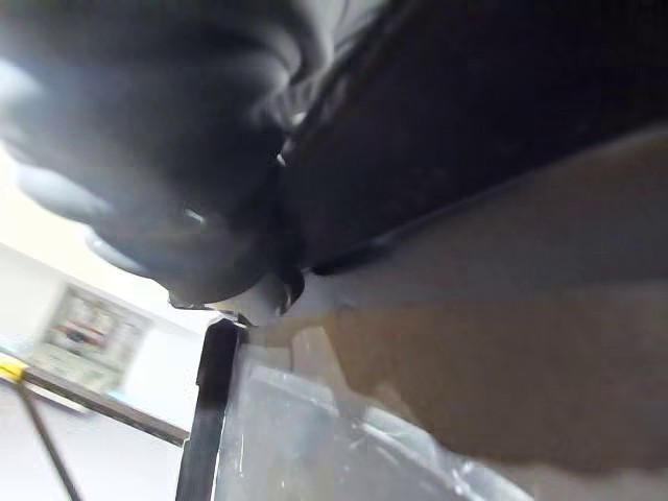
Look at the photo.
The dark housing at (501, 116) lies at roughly 6.1 centimetres from the camera.
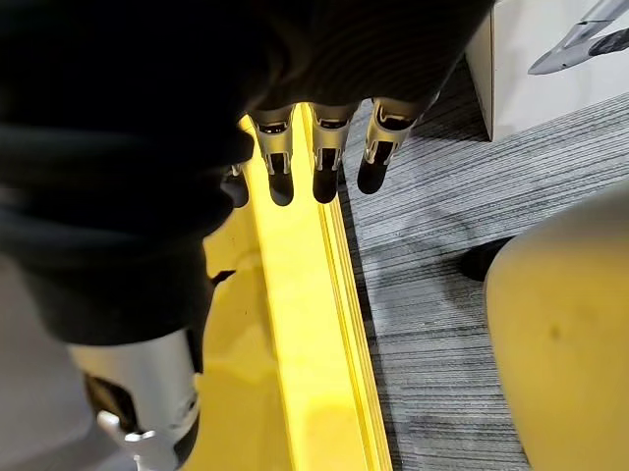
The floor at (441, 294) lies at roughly 56.1 centimetres from the camera.
